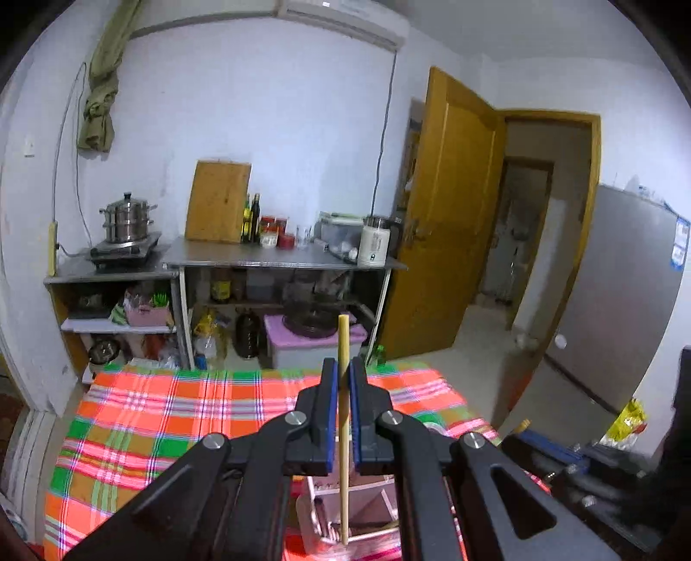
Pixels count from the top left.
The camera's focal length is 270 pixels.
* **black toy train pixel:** not in view
* **lens-to-point (194, 156) distance:** 1.13 m
* **pinkish utensil holder (x, y):** (371, 505)
